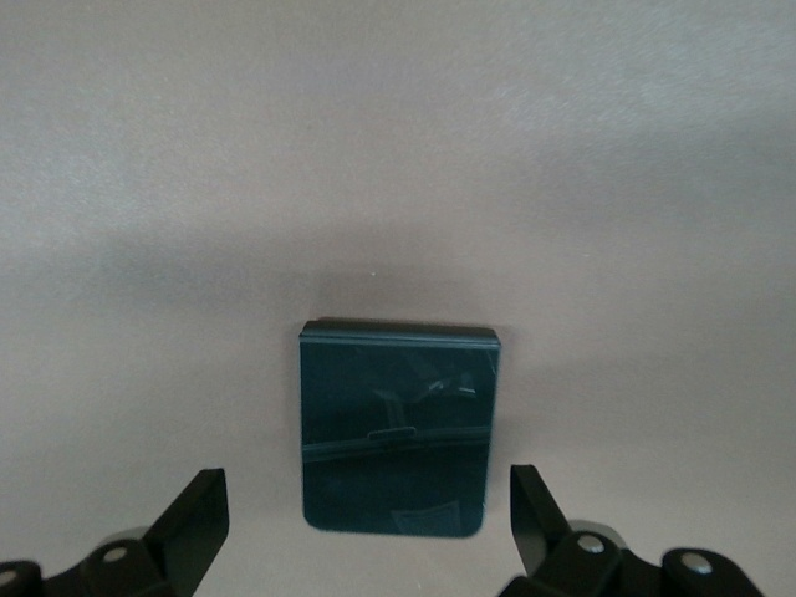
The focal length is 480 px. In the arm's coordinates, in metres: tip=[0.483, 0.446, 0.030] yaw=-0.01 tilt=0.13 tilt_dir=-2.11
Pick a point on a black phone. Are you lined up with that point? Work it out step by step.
Black phone: pixel (398, 429)
Going straight down, the gripper lands at: (374, 452)
Gap right in the image ≈ 0.009 m
Gap up in the image ≈ 0.009 m
Image right, in the arm's axes = (cos(yaw), sin(yaw)) = (cos(-0.01), sin(-0.01)) = (1.000, -0.010)
Image up, in the arm's axes = (-sin(yaw), cos(yaw)) = (0.010, 1.000)
Move = gap right × image right + gap up × image up = 0.009 × (1.000, -0.010) + 0.009 × (0.010, 1.000) = (0.009, 0.009) m
Target = tip + move = (0.483, 0.446) + (0.009, 0.009) = (0.492, 0.455) m
Distance to move = √(0.009² + 0.009²) = 0.013 m
Lined up (within 0.02 m)? 0.013 < 0.02, so yes
